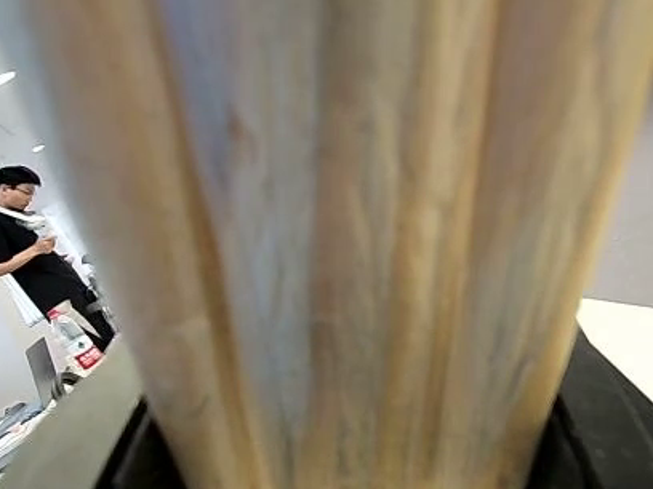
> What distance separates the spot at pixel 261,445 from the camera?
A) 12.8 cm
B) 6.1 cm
B
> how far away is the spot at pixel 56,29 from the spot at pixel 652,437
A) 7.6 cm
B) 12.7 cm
A
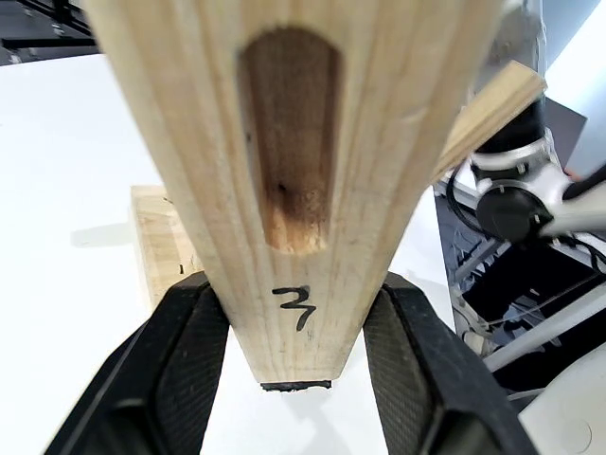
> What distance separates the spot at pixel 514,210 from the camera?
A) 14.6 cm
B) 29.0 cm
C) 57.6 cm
B
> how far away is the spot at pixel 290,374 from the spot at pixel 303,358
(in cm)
1.6 cm
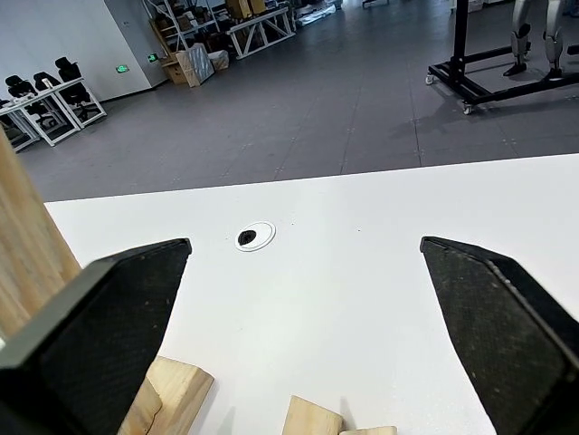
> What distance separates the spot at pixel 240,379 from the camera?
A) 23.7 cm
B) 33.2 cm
A
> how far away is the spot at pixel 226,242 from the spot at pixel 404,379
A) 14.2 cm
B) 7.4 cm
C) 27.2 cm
C
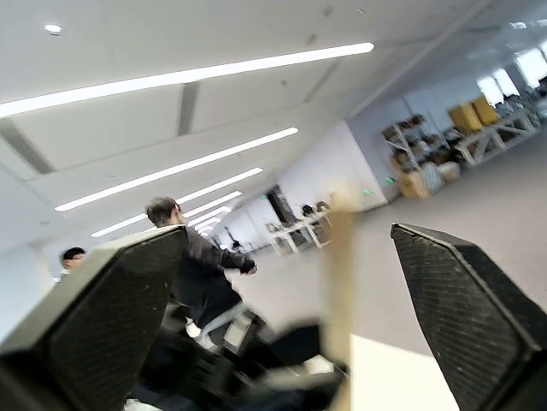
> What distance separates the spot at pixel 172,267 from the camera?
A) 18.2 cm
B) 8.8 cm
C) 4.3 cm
B
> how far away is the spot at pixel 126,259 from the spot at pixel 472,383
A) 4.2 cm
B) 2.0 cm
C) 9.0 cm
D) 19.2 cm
C
